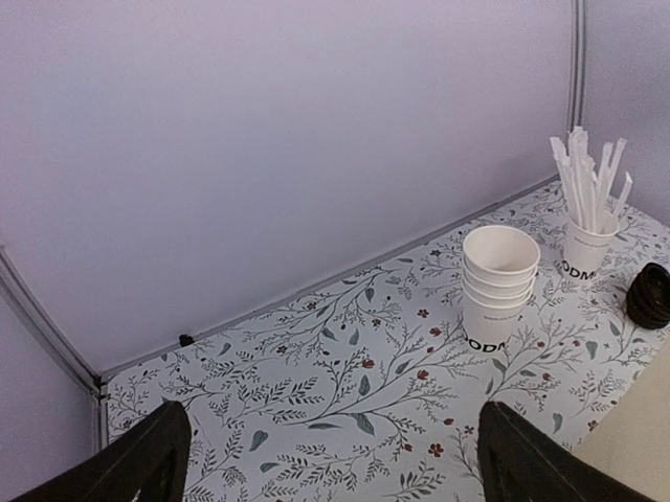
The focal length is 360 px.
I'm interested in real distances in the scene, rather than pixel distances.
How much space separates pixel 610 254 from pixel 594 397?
12.59 inches

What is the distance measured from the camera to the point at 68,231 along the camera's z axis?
0.40m

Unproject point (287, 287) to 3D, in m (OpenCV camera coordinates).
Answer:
(-0.076, 0.070, 0.604)

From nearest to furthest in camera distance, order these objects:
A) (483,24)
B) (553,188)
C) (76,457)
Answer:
(76,457), (483,24), (553,188)

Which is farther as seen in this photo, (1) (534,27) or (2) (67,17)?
(1) (534,27)

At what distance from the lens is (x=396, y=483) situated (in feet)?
1.04

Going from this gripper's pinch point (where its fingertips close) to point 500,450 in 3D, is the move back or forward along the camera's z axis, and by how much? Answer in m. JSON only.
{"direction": "back", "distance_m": 0.017}

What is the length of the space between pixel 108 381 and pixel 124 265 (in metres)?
0.22

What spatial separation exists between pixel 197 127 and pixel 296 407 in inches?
14.86

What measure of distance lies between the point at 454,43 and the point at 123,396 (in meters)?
0.78

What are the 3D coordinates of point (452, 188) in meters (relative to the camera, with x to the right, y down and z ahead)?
(0.236, -0.113, 0.665)

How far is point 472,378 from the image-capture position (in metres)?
0.41

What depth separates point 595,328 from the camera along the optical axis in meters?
0.41

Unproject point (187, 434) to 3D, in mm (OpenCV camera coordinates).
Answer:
(-45, 58, 94)

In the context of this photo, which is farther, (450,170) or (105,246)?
(450,170)

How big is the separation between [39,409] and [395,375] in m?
0.49

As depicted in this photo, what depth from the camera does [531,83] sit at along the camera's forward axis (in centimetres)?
62.7

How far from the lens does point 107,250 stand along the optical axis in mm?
434

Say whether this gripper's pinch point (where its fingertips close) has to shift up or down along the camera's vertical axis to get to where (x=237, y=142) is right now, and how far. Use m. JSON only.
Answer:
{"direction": "up", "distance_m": 0.190}

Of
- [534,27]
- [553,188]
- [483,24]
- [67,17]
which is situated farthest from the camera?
[553,188]

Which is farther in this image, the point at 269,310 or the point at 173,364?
the point at 269,310

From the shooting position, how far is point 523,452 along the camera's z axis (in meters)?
0.07

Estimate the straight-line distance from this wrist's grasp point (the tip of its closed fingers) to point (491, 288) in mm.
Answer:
301

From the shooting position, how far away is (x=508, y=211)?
0.68m

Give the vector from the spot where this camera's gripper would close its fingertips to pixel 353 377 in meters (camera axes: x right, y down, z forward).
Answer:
(0.027, 0.118, 0.349)

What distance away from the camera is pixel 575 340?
0.41 metres

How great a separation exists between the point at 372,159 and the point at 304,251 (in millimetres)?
185
